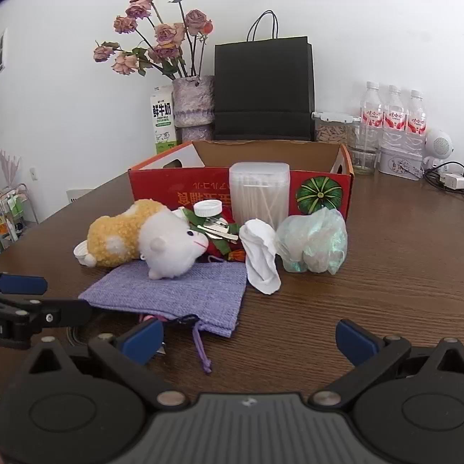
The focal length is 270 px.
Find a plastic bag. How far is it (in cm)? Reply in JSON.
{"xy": [312, 242], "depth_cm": 22.5}
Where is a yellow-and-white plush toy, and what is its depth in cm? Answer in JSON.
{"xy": [111, 237], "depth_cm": 25.2}
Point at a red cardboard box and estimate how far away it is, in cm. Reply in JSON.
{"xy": [191, 173], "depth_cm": 34.6}
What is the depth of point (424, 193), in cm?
45.2
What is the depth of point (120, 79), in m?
0.755
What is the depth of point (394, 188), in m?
0.471
